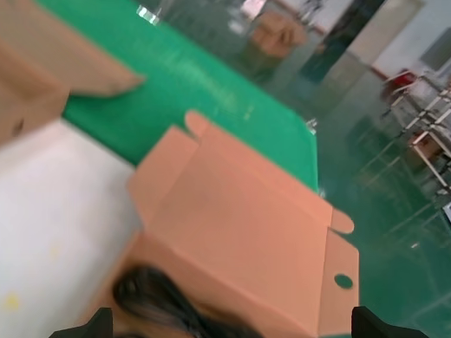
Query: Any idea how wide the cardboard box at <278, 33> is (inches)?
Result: 21.7in
